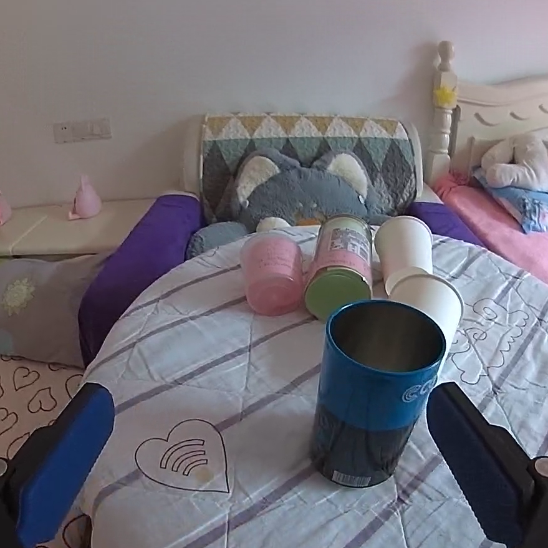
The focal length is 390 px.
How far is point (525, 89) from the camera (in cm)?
106.6
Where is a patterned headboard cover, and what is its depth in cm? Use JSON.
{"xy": [381, 142], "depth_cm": 110.8}
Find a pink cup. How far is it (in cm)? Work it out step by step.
Pixel: (270, 257)
Edges: (268, 233), (277, 315)
Apparent size = √((277 − 268)² + (315 − 233)²) = 82 px
Physical size ≈ 8.7 cm
Depth = focal length × physical size / apparent size = 390 × 8.7 / 82 = 41.4 cm
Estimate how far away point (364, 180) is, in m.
1.044
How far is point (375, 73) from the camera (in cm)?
114.1
